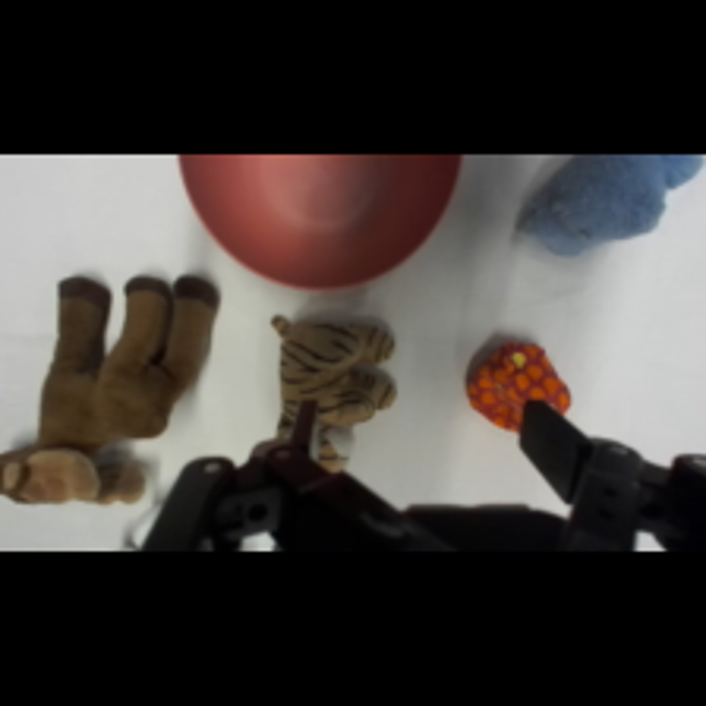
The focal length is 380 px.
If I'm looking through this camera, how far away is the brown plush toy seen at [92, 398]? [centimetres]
27.6 centimeters
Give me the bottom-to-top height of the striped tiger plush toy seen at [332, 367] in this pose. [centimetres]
7.7 centimeters
